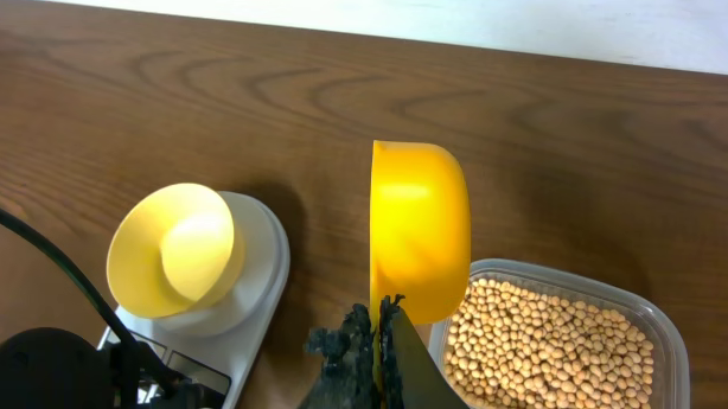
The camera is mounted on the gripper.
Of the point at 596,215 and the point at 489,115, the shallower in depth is the point at 596,215.
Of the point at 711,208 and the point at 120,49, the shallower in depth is the point at 711,208.
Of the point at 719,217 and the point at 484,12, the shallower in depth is the point at 719,217.
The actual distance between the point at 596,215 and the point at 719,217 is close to 10.4cm.
